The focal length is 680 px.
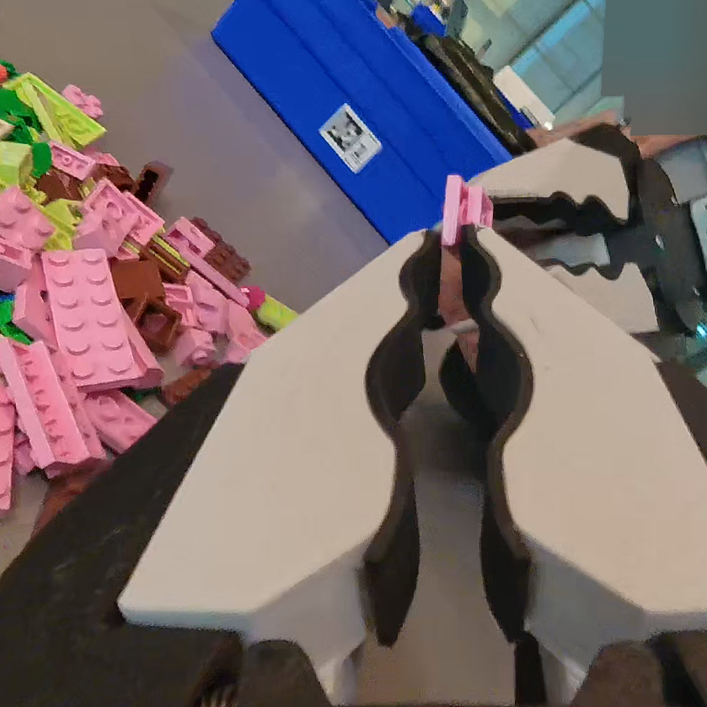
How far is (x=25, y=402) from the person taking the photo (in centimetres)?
16.4

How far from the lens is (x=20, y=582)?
7.5 centimetres

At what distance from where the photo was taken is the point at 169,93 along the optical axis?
0.386m

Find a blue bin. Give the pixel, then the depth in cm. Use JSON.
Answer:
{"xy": [352, 103], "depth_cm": 48.7}

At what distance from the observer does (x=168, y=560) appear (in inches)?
2.94

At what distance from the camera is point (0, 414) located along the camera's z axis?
164mm

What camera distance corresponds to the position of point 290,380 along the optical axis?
0.312 feet

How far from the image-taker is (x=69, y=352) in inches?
7.32

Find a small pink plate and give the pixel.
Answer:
(466, 212)

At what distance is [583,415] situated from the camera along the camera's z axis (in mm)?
84
